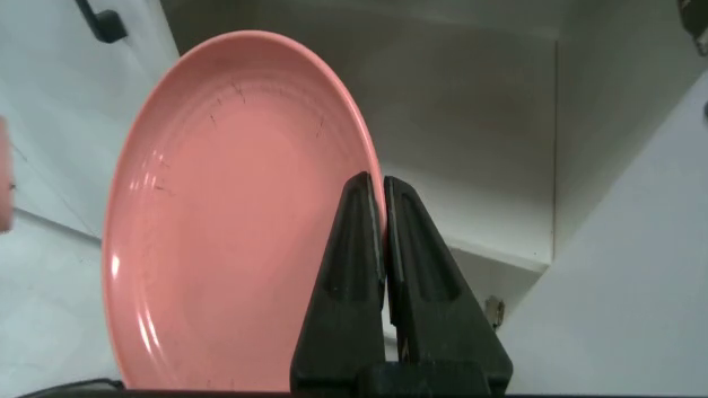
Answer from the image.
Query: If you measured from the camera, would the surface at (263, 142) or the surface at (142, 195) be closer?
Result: The surface at (263, 142)
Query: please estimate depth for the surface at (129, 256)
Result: ~19.5 centimetres
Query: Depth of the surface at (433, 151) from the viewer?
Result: ~48.3 centimetres
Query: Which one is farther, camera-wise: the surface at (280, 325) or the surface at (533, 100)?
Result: The surface at (533, 100)
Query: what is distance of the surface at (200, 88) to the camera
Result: ~17.6 centimetres
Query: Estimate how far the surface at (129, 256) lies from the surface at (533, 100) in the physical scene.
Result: ~56.9 centimetres
